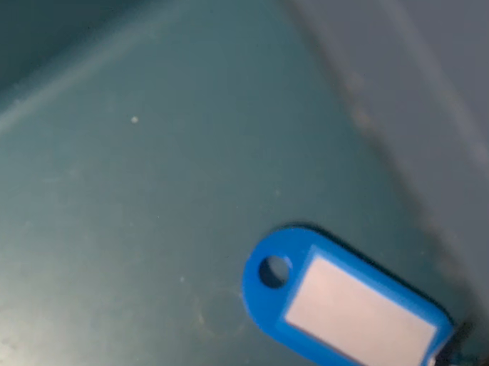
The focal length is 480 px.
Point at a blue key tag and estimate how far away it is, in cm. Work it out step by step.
Pixel: (324, 301)
Opposite edges: (249, 257), (427, 363)
Apparent span = sqrt((427 - 249)^2 + (363 - 257)^2) = 207 px
Physical span ≈ 4.2 cm
Distance from the camera = focal length * physical span / apparent span = 480 * 4.2 / 207 = 9.7 cm
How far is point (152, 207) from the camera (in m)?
0.101
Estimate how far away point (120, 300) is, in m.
0.102
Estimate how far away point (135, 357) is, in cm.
10.3
